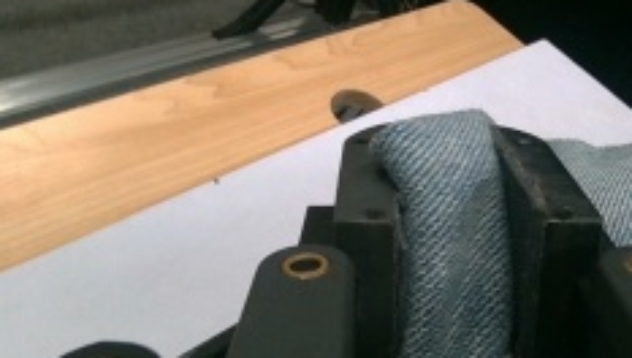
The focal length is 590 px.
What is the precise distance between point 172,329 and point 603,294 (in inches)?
10.09

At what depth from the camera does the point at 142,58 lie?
4.534ft

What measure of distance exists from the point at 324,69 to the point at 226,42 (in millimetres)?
1074

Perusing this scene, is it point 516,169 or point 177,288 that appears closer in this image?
point 516,169

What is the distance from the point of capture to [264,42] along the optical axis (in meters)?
1.547

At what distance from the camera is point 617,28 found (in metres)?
0.995

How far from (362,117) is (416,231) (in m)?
0.348

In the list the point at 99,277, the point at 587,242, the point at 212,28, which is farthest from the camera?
the point at 212,28

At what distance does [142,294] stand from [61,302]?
0.117 feet

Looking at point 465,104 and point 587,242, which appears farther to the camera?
point 465,104

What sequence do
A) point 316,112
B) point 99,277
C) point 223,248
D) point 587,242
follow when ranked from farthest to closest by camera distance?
point 316,112
point 223,248
point 99,277
point 587,242

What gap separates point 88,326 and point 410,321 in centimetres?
23.7

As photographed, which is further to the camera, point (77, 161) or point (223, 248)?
point (77, 161)

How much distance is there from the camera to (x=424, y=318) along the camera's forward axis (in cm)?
8.5

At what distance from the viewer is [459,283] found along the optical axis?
3.37 inches

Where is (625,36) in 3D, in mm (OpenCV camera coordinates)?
(548, -253, 984)

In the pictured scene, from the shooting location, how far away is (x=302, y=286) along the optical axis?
7.0 cm

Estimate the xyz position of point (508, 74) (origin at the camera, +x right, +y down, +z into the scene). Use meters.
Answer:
(0.175, -0.095, 0.518)

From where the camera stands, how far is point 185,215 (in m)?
0.337

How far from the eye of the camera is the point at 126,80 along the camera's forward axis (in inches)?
51.80

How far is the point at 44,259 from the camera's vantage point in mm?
302

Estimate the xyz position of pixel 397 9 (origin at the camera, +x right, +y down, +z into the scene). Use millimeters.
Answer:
(222, -458, 1568)

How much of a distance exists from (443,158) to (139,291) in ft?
0.796
